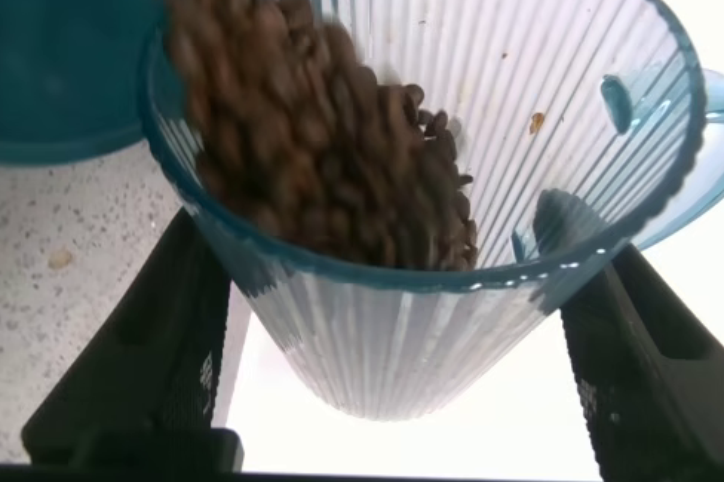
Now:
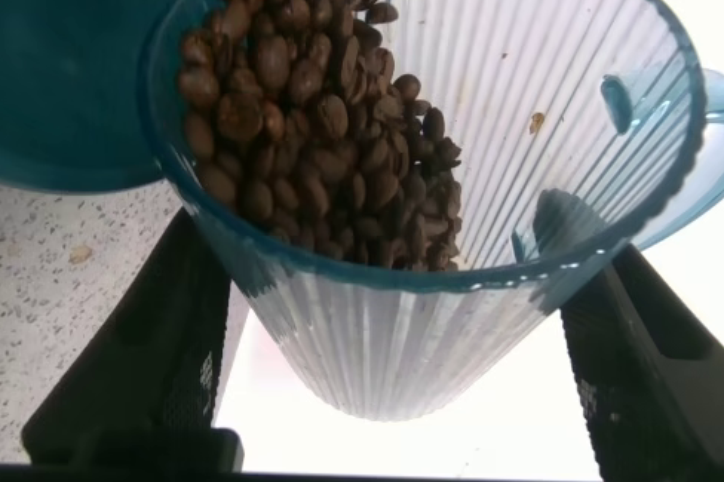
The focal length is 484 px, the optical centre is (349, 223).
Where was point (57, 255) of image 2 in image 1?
[34, 260]
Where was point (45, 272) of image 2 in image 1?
[23, 277]
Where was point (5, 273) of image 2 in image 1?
out of view
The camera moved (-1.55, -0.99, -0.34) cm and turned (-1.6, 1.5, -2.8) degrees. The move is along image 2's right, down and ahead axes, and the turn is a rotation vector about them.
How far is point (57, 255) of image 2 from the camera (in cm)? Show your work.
In image 1: (34, 260)
Lens distortion: small
With the camera's turn undone = (34, 260) rotated by (1.6, -1.5, 2.8) degrees = (15, 231)
Shift in x = 15 - 57 = -42 px
Pixels from centre = 15 - 349 = -334 px
Depth = (focal length · move right - pixels from centre · move ahead) / shift = (484 · (-1.55) - (-334) · (-0.34)) / (-42) = (-750.2 - 113.56) / (-42) = -863.76 / (-42) = 20.6 cm
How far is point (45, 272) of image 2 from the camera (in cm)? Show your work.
In image 1: (23, 277)
Lens distortion: small
With the camera's turn undone = (23, 277) rotated by (1.6, -1.5, 2.8) degrees = (3, 248)
Shift in x = 3 - 45 = -42 px
Pixels from centre = 3 - 349 = -346 px
Depth = (focal length · move right - pixels from centre · move ahead) / shift = (484 · (-1.55) - (-346) · (-0.34)) / (-42) = (-750.2 - 117.64) / (-42) = -867.84 / (-42) = 20.7 cm
